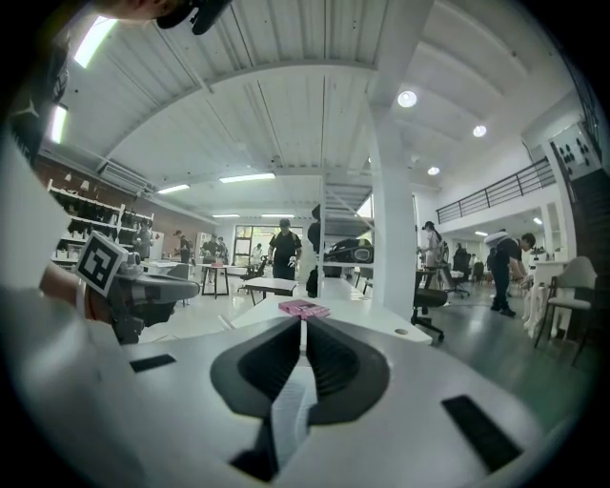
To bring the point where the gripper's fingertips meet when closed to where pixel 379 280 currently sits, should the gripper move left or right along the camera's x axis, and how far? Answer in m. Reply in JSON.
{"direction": "right", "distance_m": 0.539}

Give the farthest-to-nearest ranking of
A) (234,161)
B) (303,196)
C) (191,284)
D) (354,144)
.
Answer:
(303,196) > (234,161) > (354,144) > (191,284)

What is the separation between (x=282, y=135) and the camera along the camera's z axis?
1.915 m

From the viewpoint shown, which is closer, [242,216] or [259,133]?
[259,133]

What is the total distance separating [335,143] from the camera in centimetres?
204.5

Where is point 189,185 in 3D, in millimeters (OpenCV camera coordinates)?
(-2724, -1356, 2638)

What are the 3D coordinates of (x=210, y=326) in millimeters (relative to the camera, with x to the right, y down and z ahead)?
(-1346, 1151, 1612)

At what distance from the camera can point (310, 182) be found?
3.354 meters

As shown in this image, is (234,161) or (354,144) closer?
(354,144)

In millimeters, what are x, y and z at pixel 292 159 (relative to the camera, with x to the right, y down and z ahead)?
(-282, -1607, 2498)

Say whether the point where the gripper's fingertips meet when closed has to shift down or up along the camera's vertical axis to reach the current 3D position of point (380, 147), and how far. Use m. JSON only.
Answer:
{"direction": "up", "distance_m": 0.867}

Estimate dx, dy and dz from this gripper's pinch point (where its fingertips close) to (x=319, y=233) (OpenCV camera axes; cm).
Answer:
(11.9, -13.9, 113.0)

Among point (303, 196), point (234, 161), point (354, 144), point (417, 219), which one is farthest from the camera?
point (417, 219)

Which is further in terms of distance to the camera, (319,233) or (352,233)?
(352,233)

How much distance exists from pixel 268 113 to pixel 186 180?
9.460 ft

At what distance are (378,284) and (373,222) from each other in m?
0.548

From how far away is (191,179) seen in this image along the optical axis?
283.7cm

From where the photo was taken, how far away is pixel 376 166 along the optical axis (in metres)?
1.070

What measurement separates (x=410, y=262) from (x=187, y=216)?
6.381 metres

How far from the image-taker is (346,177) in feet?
4.446

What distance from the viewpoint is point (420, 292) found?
1198 mm

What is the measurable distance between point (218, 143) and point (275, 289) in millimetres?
2586

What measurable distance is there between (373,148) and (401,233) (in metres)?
0.825

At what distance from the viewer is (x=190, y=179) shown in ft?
9.312

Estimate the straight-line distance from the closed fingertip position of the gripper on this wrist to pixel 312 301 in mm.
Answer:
922

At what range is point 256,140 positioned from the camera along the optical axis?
6.539ft

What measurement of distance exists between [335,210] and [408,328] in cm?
191.6
